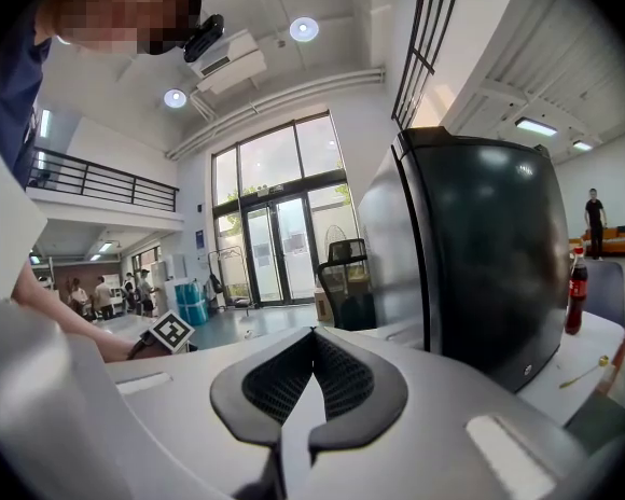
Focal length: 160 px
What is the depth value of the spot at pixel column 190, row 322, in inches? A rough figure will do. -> about 112 inches
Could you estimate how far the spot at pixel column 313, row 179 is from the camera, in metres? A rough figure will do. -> about 3.32 metres
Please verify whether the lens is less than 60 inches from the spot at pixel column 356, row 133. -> no
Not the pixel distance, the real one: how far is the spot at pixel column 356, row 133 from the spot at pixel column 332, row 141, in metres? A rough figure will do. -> about 0.58 metres
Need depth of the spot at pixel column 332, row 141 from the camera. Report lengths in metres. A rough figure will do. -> about 3.24 metres
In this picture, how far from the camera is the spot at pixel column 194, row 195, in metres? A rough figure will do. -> about 3.74 metres
